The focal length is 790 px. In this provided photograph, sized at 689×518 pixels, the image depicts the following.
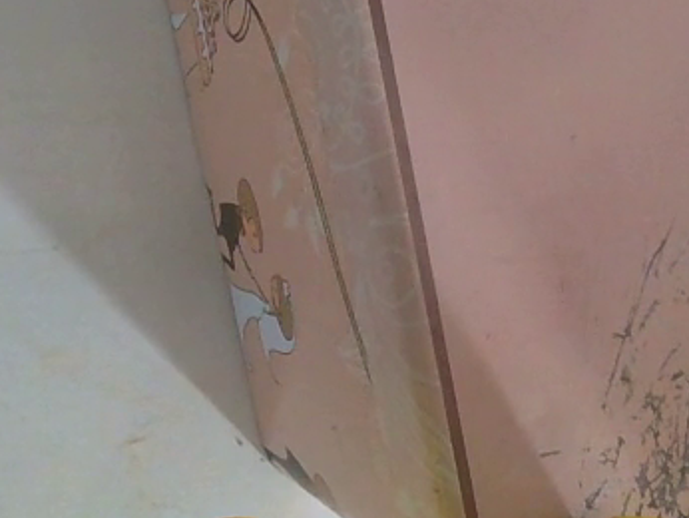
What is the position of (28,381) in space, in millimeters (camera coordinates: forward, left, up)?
(146, 56, -22)

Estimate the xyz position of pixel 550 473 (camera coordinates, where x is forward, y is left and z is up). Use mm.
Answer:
(91, -24, -25)

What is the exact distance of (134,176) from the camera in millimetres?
153

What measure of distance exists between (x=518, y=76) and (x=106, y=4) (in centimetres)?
9.1

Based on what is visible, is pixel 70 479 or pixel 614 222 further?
pixel 70 479

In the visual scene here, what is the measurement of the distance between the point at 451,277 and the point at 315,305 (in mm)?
32

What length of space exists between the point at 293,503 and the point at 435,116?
0.105m

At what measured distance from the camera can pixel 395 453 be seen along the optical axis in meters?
0.098

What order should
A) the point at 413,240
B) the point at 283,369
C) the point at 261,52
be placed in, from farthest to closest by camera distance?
1. the point at 283,369
2. the point at 261,52
3. the point at 413,240

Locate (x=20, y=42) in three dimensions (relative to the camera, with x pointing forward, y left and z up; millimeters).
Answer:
(145, 57, 38)

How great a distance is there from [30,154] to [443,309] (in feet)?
0.304

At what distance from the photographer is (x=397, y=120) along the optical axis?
85mm

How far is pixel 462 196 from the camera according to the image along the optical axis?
0.289 ft

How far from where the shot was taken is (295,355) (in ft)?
0.424

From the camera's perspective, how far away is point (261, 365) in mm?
149

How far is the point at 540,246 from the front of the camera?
92 millimetres

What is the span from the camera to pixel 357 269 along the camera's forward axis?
97 millimetres

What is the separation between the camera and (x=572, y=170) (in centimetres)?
9.4

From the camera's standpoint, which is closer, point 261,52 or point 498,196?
point 498,196

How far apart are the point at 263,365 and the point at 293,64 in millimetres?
64

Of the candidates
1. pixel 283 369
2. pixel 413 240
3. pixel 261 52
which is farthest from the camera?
pixel 283 369

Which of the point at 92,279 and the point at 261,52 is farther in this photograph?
the point at 92,279

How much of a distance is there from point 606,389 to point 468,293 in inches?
0.92
